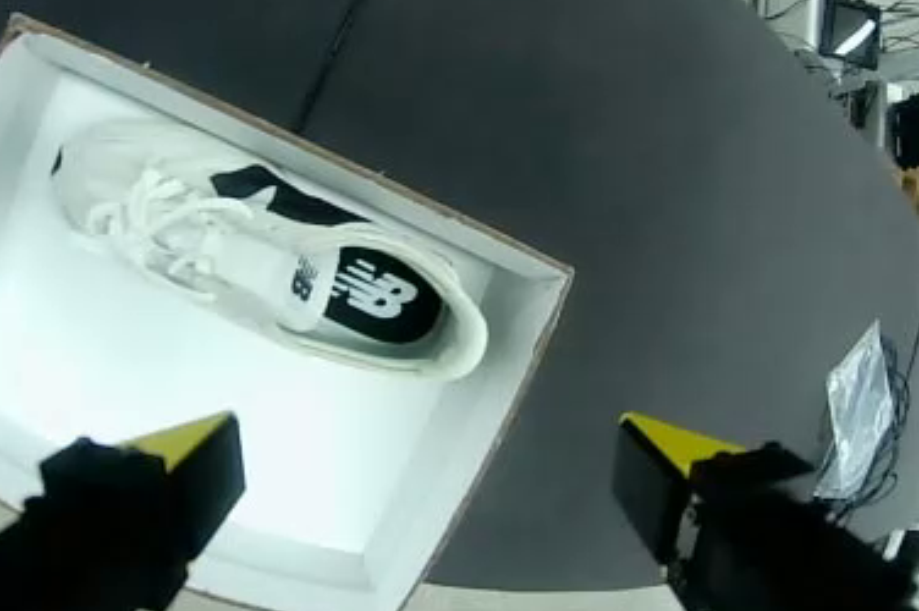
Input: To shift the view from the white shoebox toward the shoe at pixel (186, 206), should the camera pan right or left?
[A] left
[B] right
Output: B
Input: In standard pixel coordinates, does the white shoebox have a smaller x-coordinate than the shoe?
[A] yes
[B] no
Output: A
